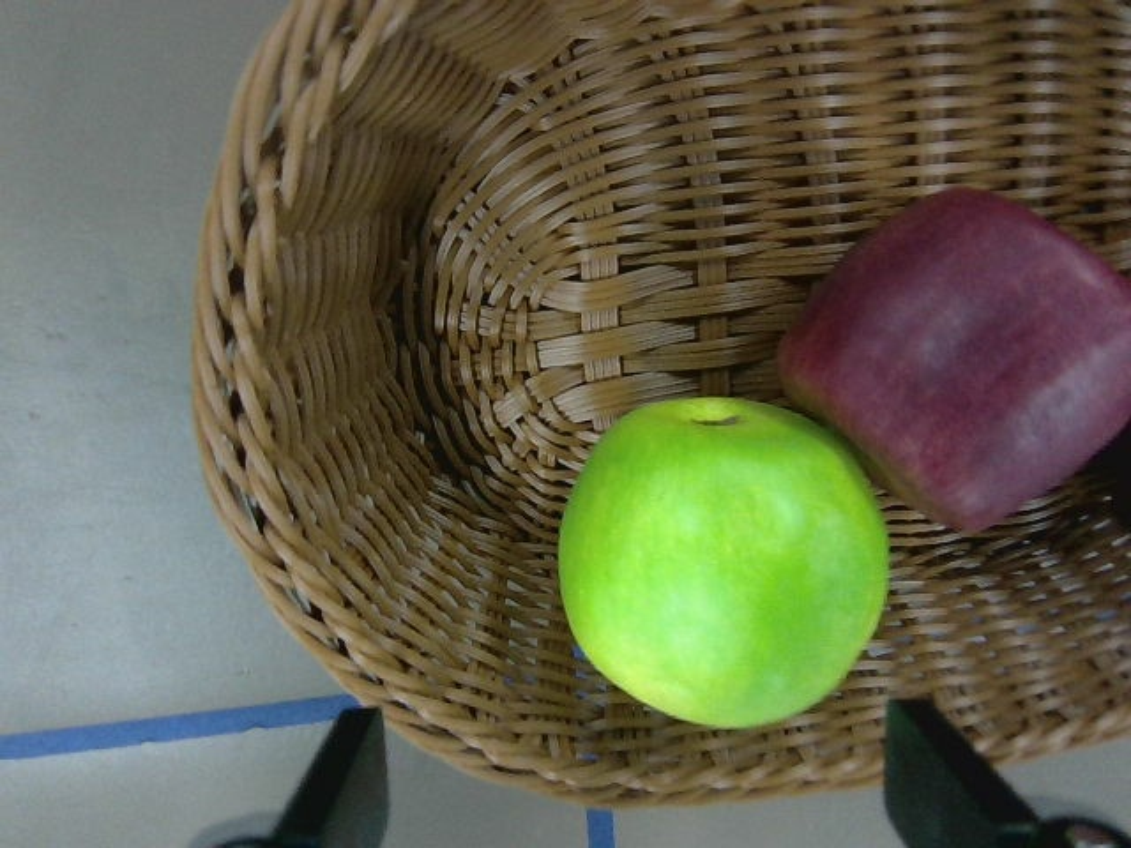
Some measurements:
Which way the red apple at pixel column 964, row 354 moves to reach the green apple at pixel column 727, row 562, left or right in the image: left.
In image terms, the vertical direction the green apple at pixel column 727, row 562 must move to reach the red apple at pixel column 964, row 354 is up.
